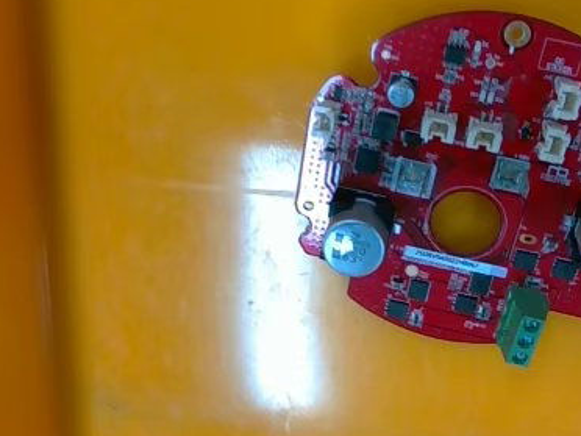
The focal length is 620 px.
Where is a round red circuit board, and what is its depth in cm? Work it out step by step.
Position in the image: (458, 153)
Edge pixels: (433, 336), (536, 19)
Size in the image = sqrt((536 - 433)**2 + (336 - 19)**2) = 333 px
Physical size ~ 9.0 cm
Depth = focal length * physical size / size in the image = 620 * 9.0 / 333 = 16.8 cm
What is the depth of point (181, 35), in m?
0.168
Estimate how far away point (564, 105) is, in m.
0.143
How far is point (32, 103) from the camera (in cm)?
17.8
